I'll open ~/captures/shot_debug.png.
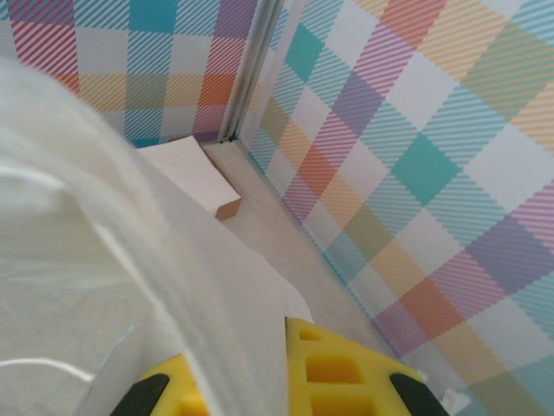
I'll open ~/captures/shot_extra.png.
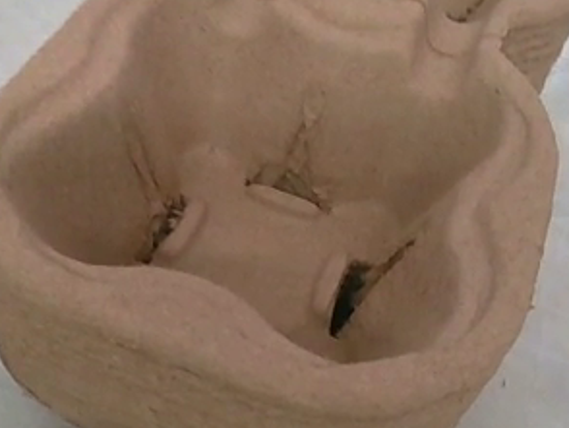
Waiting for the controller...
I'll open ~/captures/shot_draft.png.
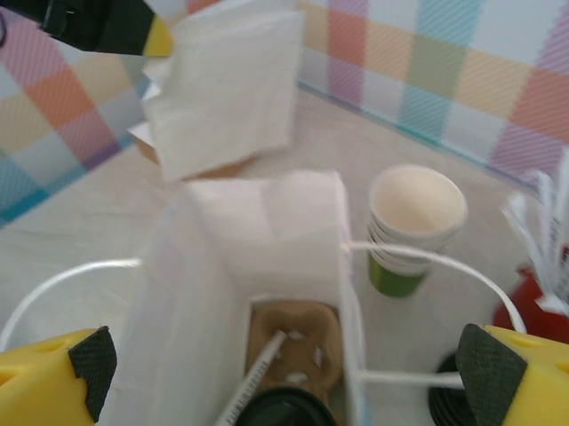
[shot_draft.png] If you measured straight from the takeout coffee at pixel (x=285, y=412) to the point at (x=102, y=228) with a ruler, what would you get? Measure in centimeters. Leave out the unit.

45.7

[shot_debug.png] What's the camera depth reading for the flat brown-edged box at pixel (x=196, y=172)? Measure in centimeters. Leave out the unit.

71.0

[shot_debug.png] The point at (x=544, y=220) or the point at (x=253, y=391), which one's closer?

point at (x=253, y=391)

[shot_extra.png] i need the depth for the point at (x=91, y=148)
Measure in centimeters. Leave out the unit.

15.2

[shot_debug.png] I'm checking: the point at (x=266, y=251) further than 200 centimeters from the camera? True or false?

false

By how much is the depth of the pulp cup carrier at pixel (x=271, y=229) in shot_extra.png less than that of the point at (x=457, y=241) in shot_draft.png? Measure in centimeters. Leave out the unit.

31.3

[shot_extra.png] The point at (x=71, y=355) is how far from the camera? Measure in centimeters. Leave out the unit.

12.4

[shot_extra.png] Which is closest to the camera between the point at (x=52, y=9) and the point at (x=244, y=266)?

point at (x=244, y=266)

